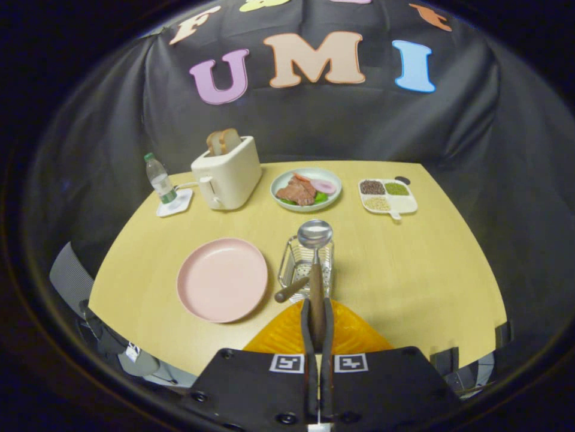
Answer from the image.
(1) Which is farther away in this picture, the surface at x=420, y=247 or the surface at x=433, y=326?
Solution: surface at x=420, y=247
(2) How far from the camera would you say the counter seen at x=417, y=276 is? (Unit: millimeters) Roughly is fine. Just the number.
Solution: 309
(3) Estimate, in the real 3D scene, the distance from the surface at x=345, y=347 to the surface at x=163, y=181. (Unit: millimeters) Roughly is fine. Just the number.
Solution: 658
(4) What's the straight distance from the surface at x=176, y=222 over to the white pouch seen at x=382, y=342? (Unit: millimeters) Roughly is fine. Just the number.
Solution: can't see any white pouch
